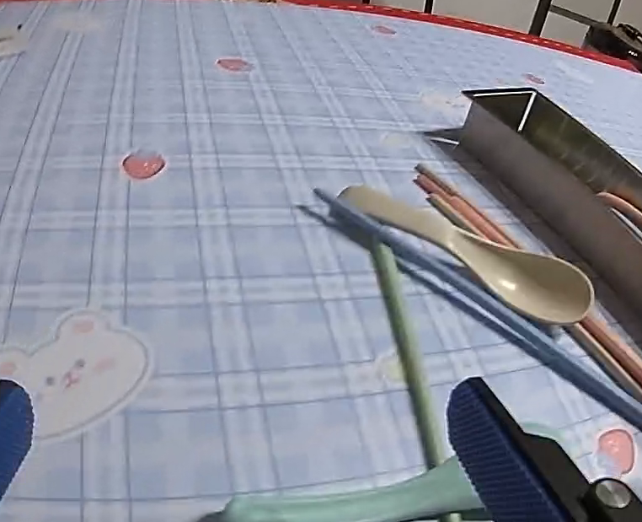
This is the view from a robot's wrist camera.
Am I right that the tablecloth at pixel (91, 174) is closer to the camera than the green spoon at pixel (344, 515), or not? No.
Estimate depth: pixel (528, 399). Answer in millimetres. 219 mm.
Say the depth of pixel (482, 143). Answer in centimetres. 35.3 cm.
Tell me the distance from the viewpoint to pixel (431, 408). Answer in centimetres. 20.4 cm.
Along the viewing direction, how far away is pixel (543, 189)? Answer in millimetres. 318 mm.
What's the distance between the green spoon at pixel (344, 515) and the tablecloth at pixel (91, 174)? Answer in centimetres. 21.5 cm.
